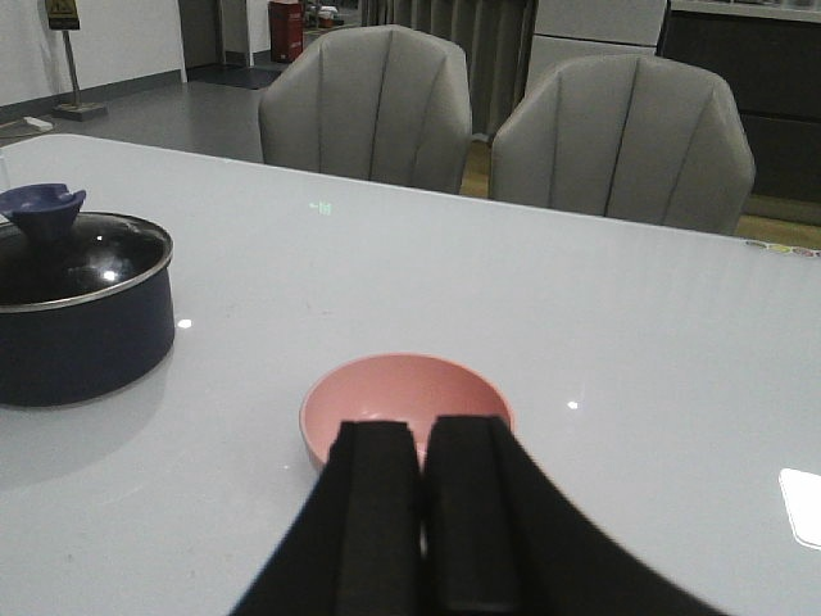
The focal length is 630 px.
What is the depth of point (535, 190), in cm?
128.2
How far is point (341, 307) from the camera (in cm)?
63.3
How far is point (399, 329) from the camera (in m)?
0.60
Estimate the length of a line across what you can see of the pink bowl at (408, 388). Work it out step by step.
True span ≈ 13.5 cm
Opposite edges: (301, 414), (506, 401)
Span in the image = √((506 - 301)² + (414 - 401)²) = 205 px
